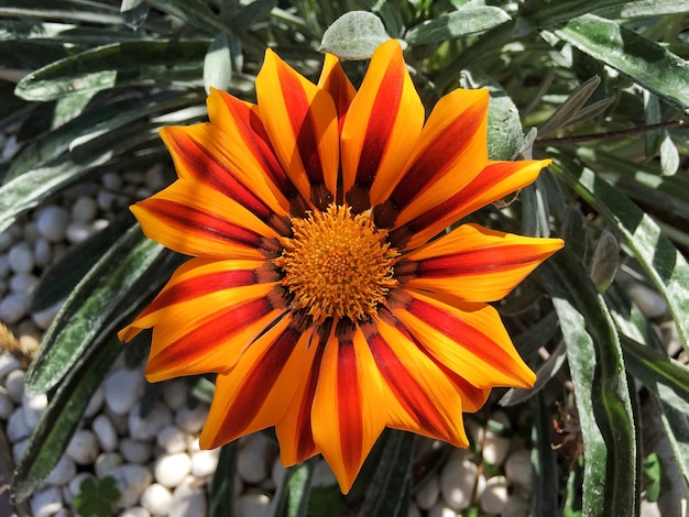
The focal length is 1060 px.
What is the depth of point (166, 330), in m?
0.184
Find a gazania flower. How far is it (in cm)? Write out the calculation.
Pixel: (338, 262)
Edges: (335, 57), (341, 486)
Size in the image = sqrt((341 - 335)**2 + (486 - 57)**2) = 429 px
Actual size ~ 7.7 cm
Distance from the camera = focal length * actual size / size in the image = 1060 * 7.7 / 429 = 19.0 cm
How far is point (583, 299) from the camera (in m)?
0.218
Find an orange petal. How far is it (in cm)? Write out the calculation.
Pixel: (347, 405)
Edges: (345, 493), (349, 330)
Size in the image = sqrt((349 - 345)**2 + (493 - 330)**2) = 163 px
Actual size ~ 2.9 cm
Distance from the camera = focal length * actual size / size in the image = 1060 * 2.9 / 163 = 18.9 cm
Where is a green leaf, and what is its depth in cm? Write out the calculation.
Pixel: (115, 68)
Edges: (18, 86), (207, 48)
Size in the image = sqrt((207 - 18)**2 + (86 - 48)**2) = 193 px
Actual size ~ 4.3 cm
Distance from the camera = focal length * actual size / size in the image = 1060 * 4.3 / 193 = 23.6 cm
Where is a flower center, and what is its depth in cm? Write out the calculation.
Pixel: (337, 264)
Edges: (294, 218), (375, 310)
Size in the image = sqrt((375 - 294)**2 + (310 - 218)**2) = 123 px
Actual size ~ 2.3 cm
Distance from the camera = focal length * actual size / size in the image = 1060 * 2.3 / 123 = 19.8 cm
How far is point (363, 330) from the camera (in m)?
0.198
